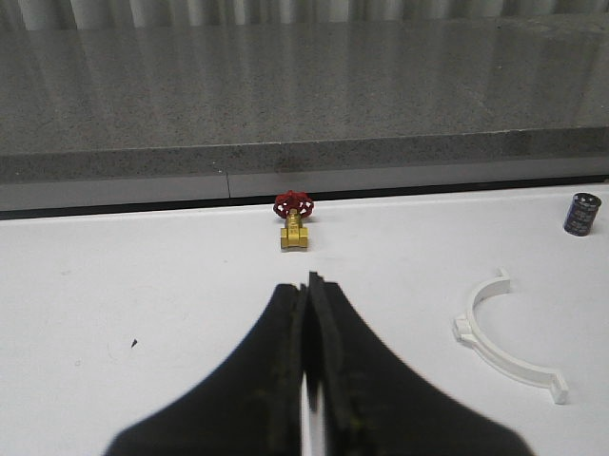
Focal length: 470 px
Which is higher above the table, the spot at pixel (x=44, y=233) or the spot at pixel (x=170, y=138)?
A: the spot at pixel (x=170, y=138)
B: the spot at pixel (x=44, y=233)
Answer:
A
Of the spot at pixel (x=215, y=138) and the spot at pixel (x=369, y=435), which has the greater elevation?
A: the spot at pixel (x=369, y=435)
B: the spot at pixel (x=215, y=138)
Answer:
A
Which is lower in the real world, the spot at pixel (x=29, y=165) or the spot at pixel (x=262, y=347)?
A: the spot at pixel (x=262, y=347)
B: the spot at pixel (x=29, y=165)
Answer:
B
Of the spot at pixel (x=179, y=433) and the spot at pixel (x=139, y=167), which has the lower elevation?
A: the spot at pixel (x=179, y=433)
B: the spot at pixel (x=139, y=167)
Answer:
B
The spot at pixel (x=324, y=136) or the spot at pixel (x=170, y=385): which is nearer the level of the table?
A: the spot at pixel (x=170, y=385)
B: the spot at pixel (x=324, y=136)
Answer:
A
